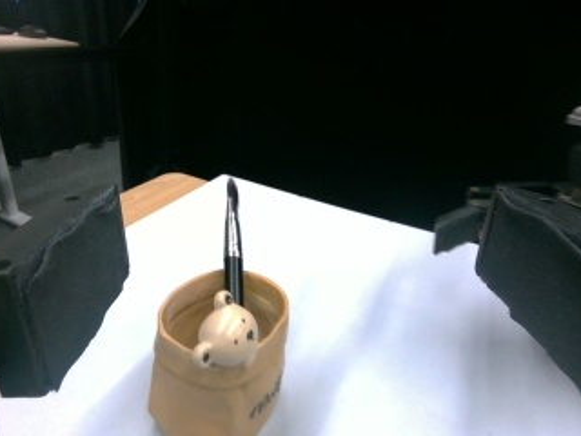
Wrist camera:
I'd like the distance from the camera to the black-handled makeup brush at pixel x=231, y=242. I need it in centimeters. 25.2 cm
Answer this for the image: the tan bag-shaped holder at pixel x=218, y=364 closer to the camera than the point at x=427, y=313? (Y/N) Y
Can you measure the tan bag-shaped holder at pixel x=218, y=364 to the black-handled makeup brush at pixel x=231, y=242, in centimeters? 9.2 cm
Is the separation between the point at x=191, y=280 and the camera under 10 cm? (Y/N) N
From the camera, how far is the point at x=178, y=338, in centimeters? 23.5 cm
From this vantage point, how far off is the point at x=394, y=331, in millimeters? 334 mm
